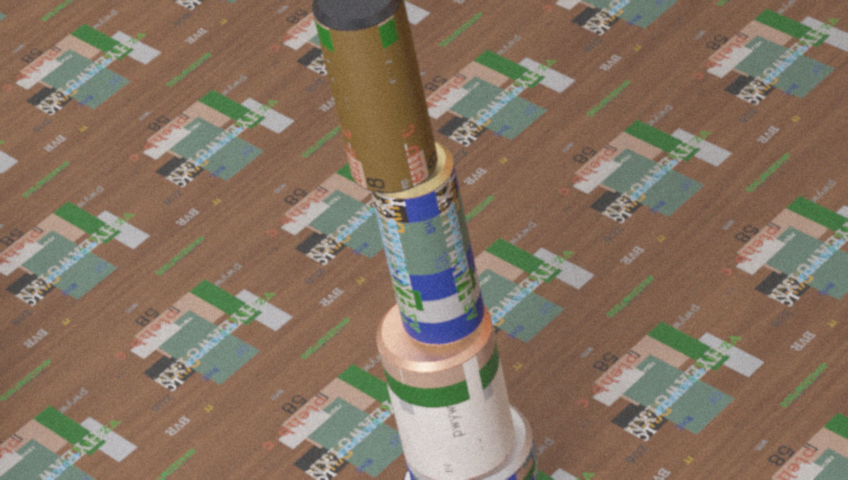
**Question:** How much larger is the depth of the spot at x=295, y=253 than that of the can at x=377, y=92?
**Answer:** ~0.51 m

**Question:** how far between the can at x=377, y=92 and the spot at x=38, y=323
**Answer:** ~0.58 m

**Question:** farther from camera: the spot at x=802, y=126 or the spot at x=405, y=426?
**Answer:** the spot at x=802, y=126

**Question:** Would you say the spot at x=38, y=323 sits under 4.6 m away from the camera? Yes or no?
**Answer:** yes

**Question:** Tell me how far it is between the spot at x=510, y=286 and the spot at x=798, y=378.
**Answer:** ~0.23 m

